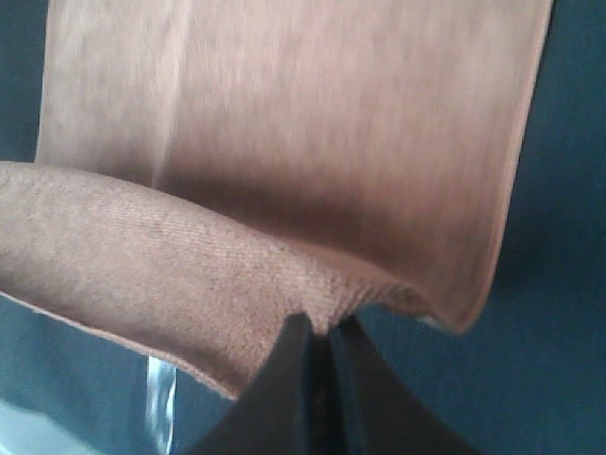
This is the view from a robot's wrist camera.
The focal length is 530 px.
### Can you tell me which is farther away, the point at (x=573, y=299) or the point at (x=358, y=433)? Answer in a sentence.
It's the point at (x=573, y=299).

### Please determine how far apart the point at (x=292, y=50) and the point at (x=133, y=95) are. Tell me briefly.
Around 11.7 centimeters, point to point.

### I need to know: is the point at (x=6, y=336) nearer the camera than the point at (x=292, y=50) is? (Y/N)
N

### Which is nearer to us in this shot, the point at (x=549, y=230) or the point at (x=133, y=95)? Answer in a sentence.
The point at (x=549, y=230) is the nearer one.

